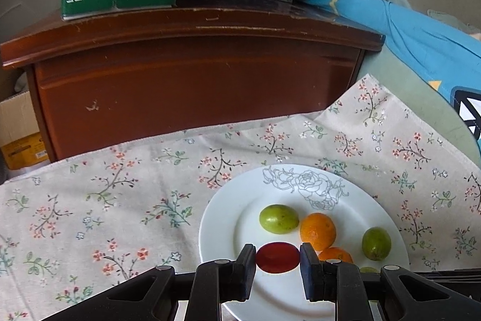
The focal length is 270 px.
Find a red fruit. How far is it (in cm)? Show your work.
Location: (278, 257)
Endpoints: (277, 241), (277, 273)
Apparent size = 273 - 241 = 32 px
True size ≈ 1.8 cm
Depth = focal length · true size / apparent size = 270 · 1.8 / 32 = 15.2 cm
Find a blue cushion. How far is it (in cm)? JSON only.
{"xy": [476, 81], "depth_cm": 24.5}
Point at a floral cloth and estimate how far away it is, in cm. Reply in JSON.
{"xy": [100, 210], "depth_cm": 21.9}
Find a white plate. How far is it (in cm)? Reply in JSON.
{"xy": [222, 224], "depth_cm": 23.2}
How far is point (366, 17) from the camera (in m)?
0.36
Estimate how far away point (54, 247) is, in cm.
17.7
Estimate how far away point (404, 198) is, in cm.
33.1
